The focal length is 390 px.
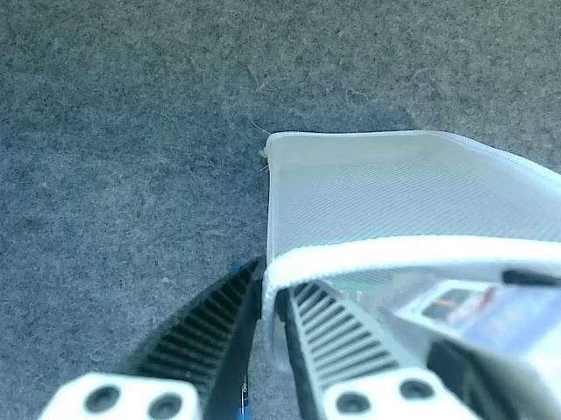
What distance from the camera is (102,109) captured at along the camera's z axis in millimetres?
276

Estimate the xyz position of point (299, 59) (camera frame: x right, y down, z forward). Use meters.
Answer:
(0.014, -0.105, 0.280)

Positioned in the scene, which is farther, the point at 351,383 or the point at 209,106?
the point at 209,106

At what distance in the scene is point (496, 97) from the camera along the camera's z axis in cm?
28.5

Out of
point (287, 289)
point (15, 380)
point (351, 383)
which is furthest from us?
point (15, 380)

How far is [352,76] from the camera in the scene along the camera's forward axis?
28.1cm

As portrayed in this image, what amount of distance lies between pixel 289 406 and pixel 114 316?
138mm

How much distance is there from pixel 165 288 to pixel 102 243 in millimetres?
53

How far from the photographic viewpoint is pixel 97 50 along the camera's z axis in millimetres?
276

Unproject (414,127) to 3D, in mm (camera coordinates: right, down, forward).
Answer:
(96, -58, 283)

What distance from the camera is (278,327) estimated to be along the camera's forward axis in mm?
117

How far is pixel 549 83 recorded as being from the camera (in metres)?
0.29

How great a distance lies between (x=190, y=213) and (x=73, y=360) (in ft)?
0.43

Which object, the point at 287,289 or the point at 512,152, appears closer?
the point at 287,289

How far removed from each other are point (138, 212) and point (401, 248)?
0.21 metres

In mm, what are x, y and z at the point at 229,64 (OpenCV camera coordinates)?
(-35, -101, 279)

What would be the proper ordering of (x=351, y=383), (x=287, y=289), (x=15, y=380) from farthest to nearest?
(x=15, y=380) > (x=287, y=289) > (x=351, y=383)

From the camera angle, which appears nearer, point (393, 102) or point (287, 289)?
point (287, 289)

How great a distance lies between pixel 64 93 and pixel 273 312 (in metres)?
0.24

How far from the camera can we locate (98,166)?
0.28m

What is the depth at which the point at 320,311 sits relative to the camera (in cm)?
10.2

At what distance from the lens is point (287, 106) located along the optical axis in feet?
0.92

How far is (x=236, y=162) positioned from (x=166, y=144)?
5.0 cm
